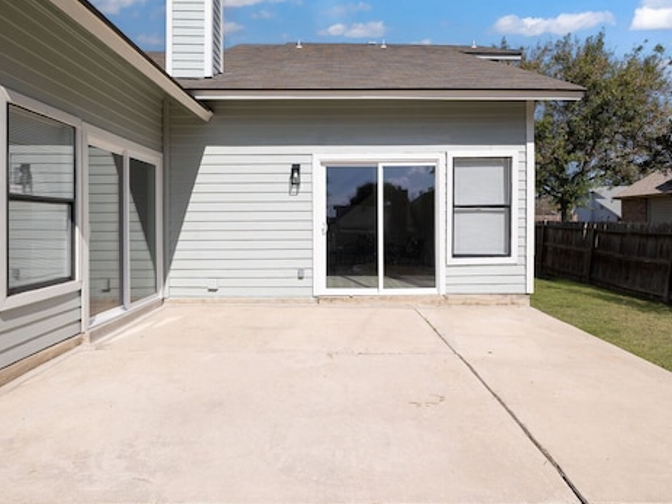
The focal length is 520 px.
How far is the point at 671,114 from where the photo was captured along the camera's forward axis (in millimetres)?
21030

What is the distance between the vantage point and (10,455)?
2.82m

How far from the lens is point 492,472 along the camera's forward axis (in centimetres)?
258

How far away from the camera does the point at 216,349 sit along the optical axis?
16.8 ft

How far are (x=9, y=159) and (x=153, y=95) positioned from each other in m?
3.55

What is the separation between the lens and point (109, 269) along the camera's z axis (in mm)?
5914

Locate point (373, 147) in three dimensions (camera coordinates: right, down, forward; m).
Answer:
(0.57, -1.57, 7.73)

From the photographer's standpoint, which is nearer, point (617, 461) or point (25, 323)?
point (617, 461)

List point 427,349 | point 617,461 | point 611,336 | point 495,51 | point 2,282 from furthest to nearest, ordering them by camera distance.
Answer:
point 495,51 > point 611,336 > point 427,349 > point 2,282 > point 617,461

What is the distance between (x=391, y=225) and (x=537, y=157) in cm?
1668

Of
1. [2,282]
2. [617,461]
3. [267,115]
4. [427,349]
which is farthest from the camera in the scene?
[267,115]

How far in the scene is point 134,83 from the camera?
640 centimetres

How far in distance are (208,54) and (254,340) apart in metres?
4.98

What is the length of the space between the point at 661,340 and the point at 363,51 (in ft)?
24.0

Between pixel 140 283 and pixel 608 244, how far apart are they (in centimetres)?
990

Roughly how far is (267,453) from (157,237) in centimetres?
529

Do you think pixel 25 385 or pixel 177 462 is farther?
pixel 25 385

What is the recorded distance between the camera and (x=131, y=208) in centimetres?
651

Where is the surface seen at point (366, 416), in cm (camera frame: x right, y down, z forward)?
(20, 107, 337)

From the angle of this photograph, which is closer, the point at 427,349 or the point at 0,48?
the point at 0,48

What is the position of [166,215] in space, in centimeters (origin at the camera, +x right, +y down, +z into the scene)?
(-254, -54, 775)

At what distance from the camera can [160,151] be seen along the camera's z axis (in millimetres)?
7619

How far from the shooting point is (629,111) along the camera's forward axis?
69.2ft
